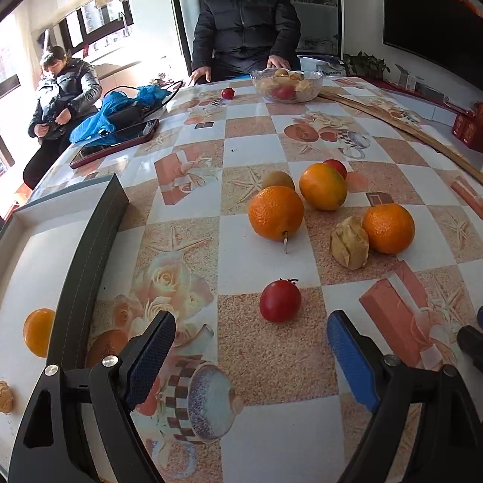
Looking through the back of a transparency of this image, is the phone on the right or left of the papery husk fruit at (350, 242)?
[A] left
[B] right
Answer: [B] right
Zoomed in at the top of this image and scrolling down, which of the phone or the papery husk fruit at (350, 242) comes into view first?
[A] the papery husk fruit
[B] the phone
Answer: [B] the phone
Turned a quarter turn clockwise, would the small red fruit at (280, 300) sit above the phone in the picture?
[A] no
[B] yes
Answer: [A] no
Suppose you skip the phone except when it is farther from the camera than the papery husk fruit at (350, 242). Do you skip the phone?
[A] no
[B] yes
Answer: [A] no
